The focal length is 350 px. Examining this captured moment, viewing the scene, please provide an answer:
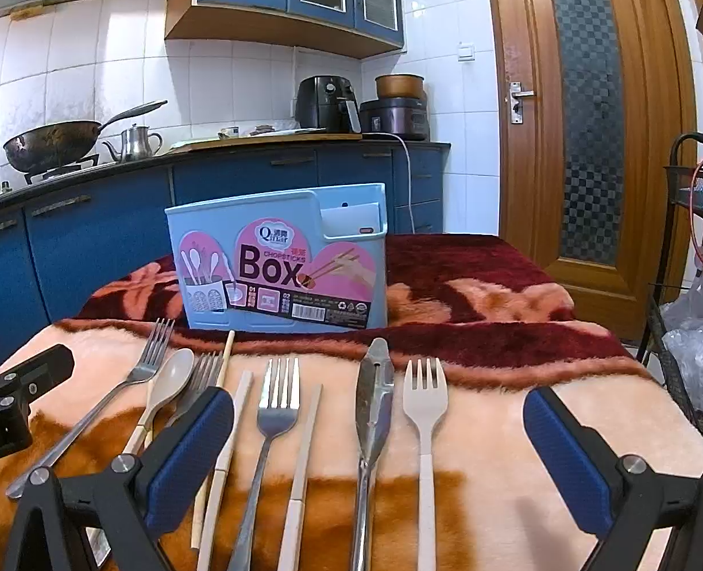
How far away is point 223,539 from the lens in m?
0.109

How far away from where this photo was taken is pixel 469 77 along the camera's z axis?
1.319m

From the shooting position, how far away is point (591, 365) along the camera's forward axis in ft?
0.632

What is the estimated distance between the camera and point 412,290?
34.4 cm

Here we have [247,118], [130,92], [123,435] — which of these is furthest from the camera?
[247,118]

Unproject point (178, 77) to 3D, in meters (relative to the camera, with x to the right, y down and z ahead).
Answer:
(-0.677, -0.789, 1.060)

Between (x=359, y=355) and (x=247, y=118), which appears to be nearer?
(x=359, y=355)

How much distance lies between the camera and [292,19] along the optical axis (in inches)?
40.96

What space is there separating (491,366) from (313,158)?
3.104 ft

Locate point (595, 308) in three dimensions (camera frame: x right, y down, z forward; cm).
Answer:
(99.4, 9.4, 118.7)

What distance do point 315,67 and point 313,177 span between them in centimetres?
85.5

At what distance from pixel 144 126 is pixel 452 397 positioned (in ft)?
4.387

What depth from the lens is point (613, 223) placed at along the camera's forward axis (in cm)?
107.4

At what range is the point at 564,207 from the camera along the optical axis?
1.184 m

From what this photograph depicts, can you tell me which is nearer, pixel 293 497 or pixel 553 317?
pixel 293 497

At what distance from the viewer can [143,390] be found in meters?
0.207

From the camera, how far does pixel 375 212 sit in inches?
11.90

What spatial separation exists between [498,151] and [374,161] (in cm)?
58.6

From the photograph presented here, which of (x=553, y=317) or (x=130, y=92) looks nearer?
(x=553, y=317)

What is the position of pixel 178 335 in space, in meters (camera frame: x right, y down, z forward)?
(-0.150, 0.043, 0.277)

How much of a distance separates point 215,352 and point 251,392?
61mm

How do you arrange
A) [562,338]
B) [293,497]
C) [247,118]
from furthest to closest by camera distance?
[247,118] → [562,338] → [293,497]

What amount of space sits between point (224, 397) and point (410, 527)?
3.41 inches
